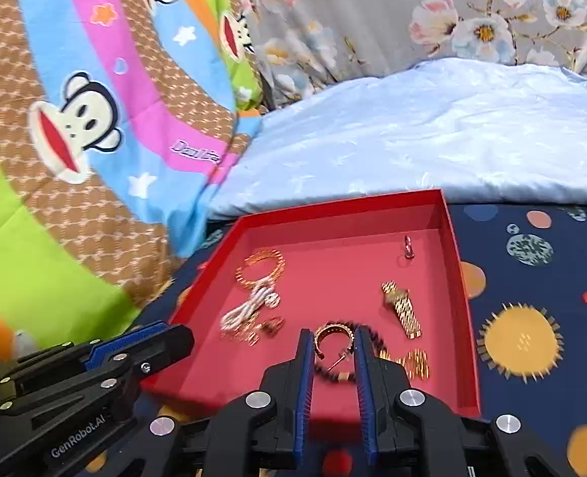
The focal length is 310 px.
Estimate depth: point [116, 329]. Round it.
36 centimeters
Estimate depth: point [294, 127]. Round it.
76 centimeters
Estimate depth: point [82, 247]. Round it.
38 centimeters
Estimate depth: point [346, 209]. Round it.
34 centimeters
